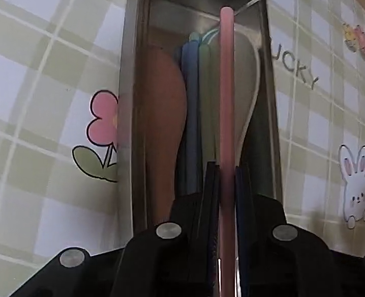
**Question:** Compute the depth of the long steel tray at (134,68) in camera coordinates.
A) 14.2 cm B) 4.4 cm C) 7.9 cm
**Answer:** A

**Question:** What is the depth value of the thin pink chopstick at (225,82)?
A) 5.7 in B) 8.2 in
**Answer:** A

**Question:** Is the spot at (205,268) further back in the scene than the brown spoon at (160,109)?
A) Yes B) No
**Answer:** B

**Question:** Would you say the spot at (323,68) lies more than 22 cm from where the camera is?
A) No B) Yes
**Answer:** B

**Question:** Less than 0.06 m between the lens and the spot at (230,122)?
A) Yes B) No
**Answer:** B

